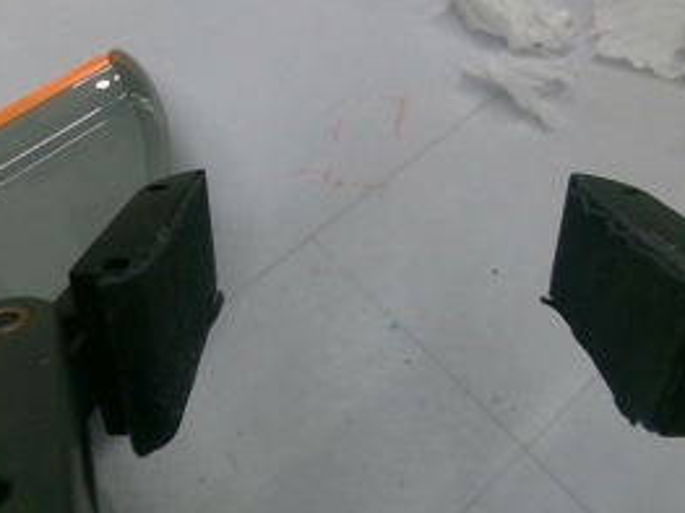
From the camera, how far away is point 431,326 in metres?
0.170

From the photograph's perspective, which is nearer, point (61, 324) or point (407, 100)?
point (61, 324)

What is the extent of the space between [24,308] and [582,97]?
196 millimetres

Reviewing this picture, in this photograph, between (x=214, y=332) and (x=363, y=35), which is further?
(x=363, y=35)

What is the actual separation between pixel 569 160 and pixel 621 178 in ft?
0.059

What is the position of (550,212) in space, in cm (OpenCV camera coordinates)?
(6.9, -1.4, 18.5)

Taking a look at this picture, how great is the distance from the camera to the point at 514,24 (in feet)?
0.733

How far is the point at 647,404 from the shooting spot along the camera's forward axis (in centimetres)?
8.4

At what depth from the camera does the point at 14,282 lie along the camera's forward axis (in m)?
0.198

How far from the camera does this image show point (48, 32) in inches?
10.61

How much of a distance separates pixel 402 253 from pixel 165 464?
0.312ft

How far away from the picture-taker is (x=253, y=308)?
0.593 ft

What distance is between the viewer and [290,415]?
16.2cm

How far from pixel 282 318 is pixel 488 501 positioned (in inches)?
3.11

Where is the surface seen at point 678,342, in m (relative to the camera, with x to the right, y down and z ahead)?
(0.047, 0.012, 0.077)

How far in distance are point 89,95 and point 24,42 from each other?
0.213ft

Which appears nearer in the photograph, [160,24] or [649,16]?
[649,16]

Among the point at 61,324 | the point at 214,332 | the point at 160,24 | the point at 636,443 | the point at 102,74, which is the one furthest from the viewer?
the point at 160,24

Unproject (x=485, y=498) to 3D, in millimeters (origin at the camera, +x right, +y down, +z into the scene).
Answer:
(37, 62, 144)

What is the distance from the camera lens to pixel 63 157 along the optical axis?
0.733 feet

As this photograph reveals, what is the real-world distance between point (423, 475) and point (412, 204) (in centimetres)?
8.8

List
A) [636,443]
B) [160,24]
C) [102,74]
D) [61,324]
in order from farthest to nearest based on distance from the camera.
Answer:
[160,24] → [102,74] → [636,443] → [61,324]

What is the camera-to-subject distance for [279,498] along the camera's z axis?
150mm
